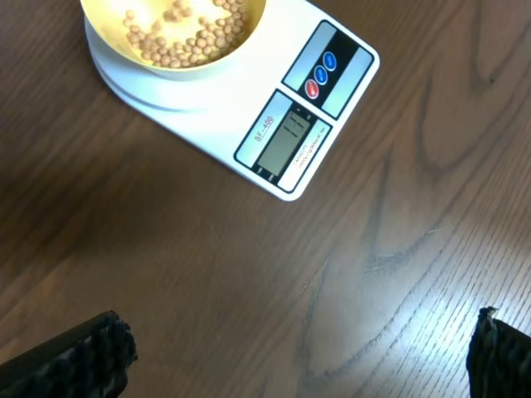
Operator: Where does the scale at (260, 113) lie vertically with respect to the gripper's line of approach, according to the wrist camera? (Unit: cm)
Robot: 0.8 up
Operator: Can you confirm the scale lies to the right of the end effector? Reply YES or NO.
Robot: NO
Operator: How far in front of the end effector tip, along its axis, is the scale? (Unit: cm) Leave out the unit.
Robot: 23.0
